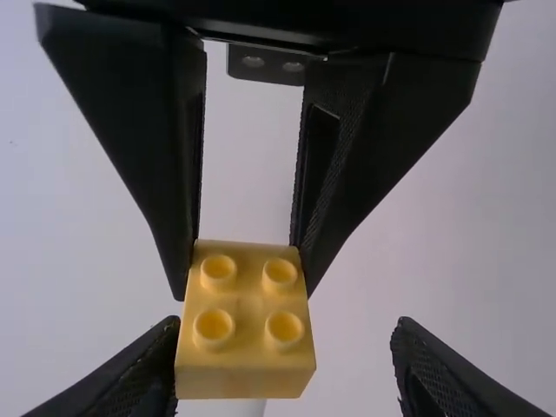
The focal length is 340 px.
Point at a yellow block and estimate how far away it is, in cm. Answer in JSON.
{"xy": [248, 303], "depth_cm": 8.3}
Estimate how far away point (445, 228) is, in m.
0.25
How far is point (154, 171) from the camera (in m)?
0.07
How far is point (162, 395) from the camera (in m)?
0.08
